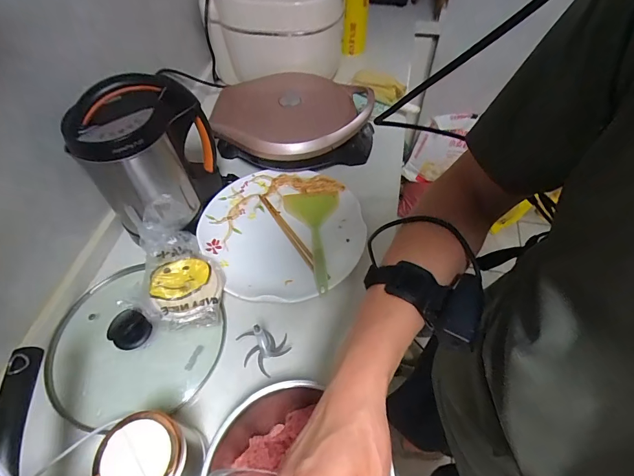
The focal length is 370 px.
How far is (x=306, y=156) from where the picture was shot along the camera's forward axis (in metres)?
0.79

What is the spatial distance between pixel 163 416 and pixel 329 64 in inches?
39.18

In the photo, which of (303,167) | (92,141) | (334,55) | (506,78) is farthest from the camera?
(506,78)

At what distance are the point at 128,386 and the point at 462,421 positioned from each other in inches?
19.15

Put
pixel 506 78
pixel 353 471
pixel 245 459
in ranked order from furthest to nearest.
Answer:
1. pixel 506 78
2. pixel 245 459
3. pixel 353 471

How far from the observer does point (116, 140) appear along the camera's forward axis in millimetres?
538

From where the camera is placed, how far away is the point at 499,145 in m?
0.33

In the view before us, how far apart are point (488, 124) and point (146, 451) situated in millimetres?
492

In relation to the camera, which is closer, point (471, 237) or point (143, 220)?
point (471, 237)

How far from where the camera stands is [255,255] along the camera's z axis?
27.93 inches

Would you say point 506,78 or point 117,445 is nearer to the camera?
point 117,445

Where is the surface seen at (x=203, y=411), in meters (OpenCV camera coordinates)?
(-0.172, 0.264, 0.559)

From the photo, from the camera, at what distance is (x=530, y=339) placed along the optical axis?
0.29m

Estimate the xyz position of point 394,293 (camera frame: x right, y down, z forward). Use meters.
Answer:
(0.070, 0.050, 0.330)

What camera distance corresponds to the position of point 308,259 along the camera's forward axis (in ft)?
2.26

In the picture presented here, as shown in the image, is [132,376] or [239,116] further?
[239,116]

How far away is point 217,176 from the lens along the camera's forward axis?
76.9 centimetres

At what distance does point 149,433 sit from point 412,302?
0.34 metres

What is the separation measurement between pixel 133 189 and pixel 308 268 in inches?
12.86

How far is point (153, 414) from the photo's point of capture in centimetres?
43.9

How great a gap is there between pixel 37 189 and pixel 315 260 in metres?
0.49

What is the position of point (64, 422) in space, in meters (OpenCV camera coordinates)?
(-0.375, 0.274, 0.547)

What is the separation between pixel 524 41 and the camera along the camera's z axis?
51.74 inches
